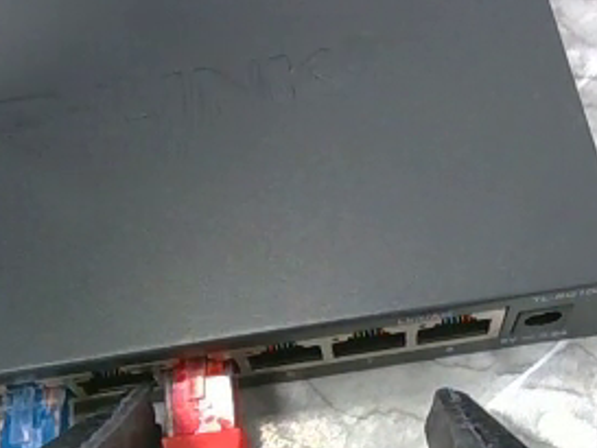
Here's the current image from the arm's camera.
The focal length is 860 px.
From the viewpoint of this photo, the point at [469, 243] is 6 in away.
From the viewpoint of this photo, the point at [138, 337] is 5 in away.
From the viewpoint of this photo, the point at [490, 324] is 6 in away.
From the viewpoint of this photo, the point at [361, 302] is 5 in away.
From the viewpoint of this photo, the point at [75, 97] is 6 in away.
